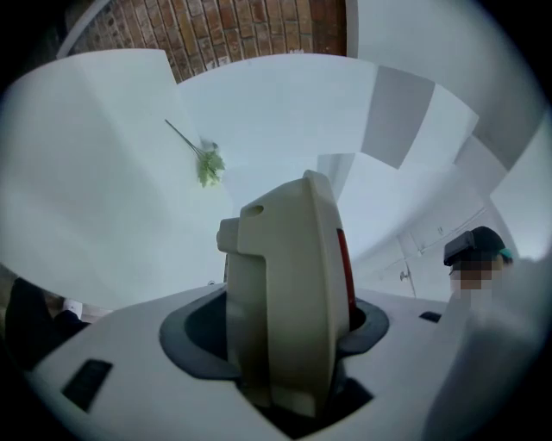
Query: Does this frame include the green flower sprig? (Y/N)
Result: Y
